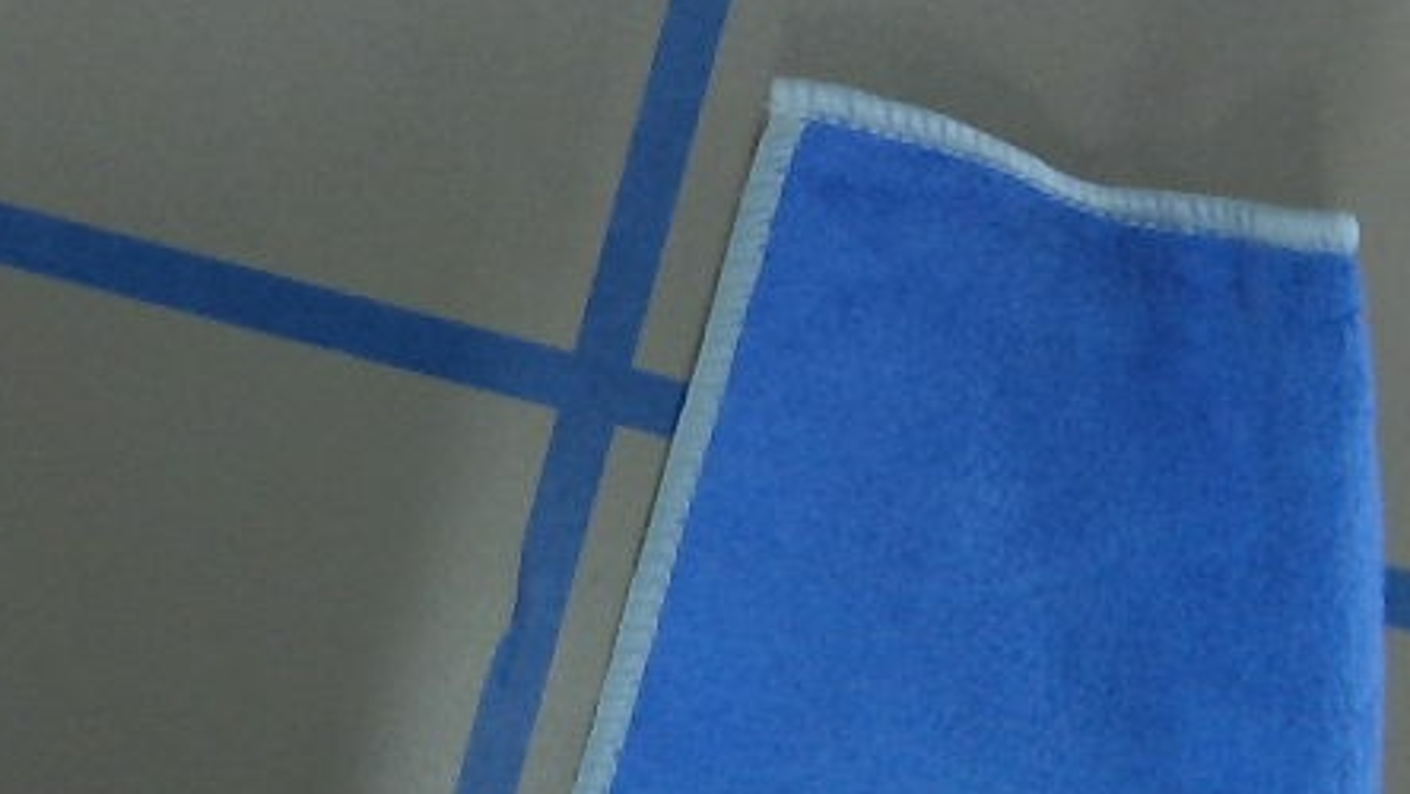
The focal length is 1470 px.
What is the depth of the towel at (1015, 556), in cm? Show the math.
True span ~ 12.0 cm
Edges: (648, 531), (1380, 582)
Span in pixels = sqrt((1380 - 648)**2 + (582 - 531)**2) = 734 px
Depth = focal length * true span / span in pixels = 1470 * 12.0 / 734 = 24.0 cm
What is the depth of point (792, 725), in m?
0.25
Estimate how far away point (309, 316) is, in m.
0.25
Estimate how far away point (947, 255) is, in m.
0.24
